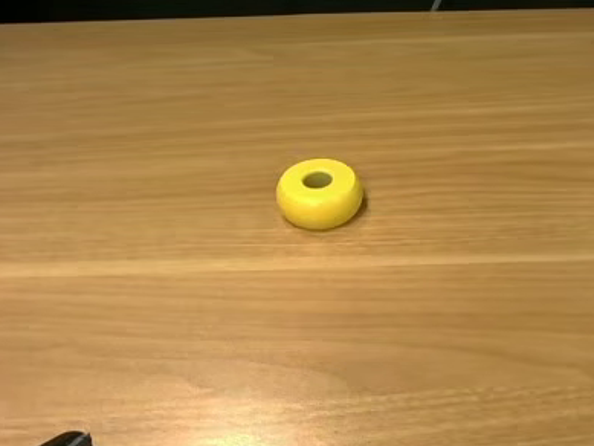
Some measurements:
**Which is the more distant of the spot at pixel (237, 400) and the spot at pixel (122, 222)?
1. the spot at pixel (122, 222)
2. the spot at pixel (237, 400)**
1

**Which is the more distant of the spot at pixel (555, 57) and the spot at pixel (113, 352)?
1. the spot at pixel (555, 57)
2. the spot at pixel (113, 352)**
1

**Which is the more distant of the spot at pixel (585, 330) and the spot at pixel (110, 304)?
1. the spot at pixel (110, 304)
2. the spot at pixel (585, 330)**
1

